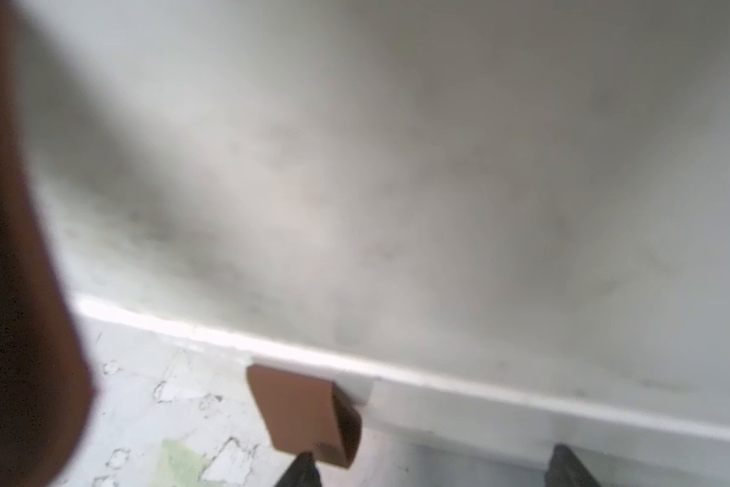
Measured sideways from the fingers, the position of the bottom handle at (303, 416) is 3 cm left.
